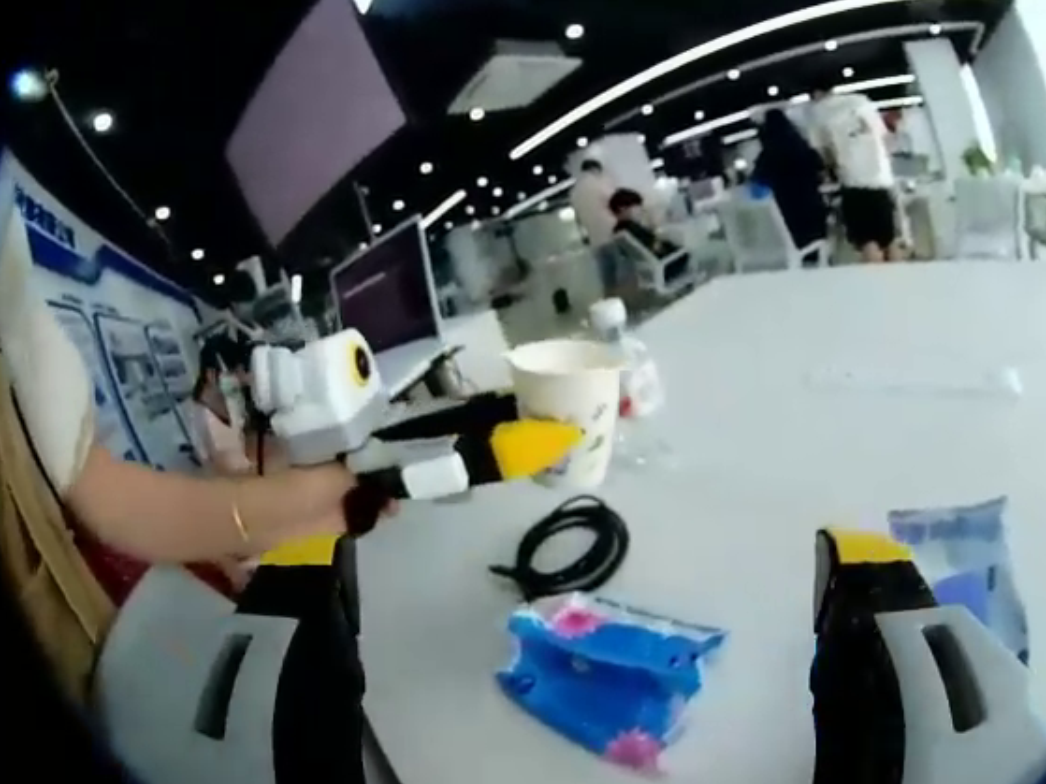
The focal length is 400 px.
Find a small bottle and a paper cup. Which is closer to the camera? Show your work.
Small bottle: at (642, 397), depth: about 38.2 cm
Paper cup: at (564, 378), depth: about 20.6 cm
Depths: 20.6 < 38.2
Answer: paper cup
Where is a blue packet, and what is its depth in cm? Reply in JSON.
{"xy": [609, 670], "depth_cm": 17.5}
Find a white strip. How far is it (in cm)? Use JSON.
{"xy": [683, 60], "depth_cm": 307.7}
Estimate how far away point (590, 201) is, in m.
3.33
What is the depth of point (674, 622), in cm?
22.1
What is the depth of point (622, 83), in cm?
345.8
